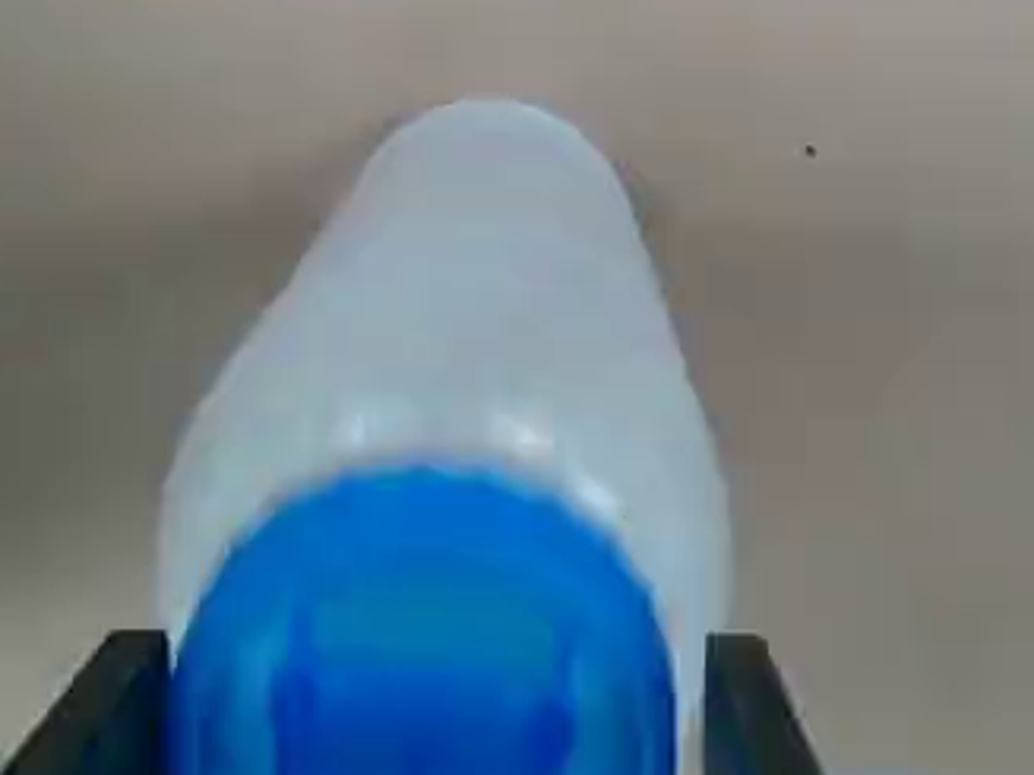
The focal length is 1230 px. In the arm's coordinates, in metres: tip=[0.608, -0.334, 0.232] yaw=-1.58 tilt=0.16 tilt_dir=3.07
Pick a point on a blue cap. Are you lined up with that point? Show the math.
Blue cap: at (425, 722)
Going straight down, the gripper lands at: (443, 677)
Gap right in the image ≈ 0.001 m
Gap up in the image ≈ 0.017 m (as if seen from straight overhead; perspective puts the point's pixel below the landing spot)
Image right, in the arm's axes = (cos(yaw), sin(yaw)) = (cos(-1.58), sin(-1.58)) = (-0.009, -1.000)
Image up, in the arm's axes = (-sin(yaw), cos(yaw)) = (1.000, -0.009)
Move = gap right × image right + gap up × image up = 0.001 × (-0.009, -1.000) + 0.017 × (1.000, -0.009) = (0.017, -0.001) m
Target = tip + move = (0.608, -0.334) + (0.017, -0.001) = (0.625, -0.335) m
Length of the move = √(0.017² + (-0.001)²) = 0.017 m
Lined up (within 0.02 m)? 0.017 < 0.02, so yes
